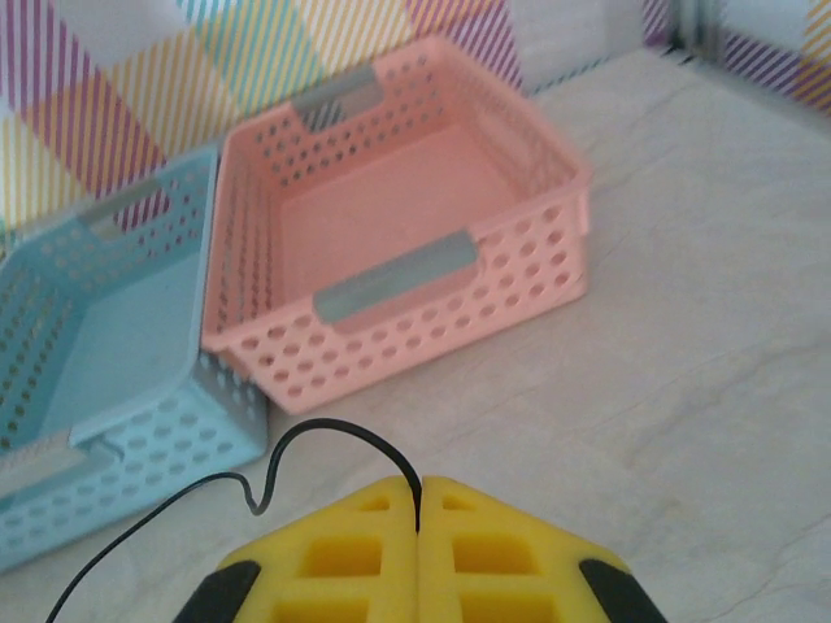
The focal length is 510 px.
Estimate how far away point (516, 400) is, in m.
0.263
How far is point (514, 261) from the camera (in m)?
0.259
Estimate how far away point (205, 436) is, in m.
0.266
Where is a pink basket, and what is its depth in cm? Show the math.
Location: (429, 331)
Edge pixels: (207, 290), (563, 142)
Span in the image = √((563 - 207)² + (290 - 142)²) = 386 px
Real span ≈ 20.8 cm
Distance = focal length · real span / span in the image = 510 · 20.8 / 386 = 27.5 cm
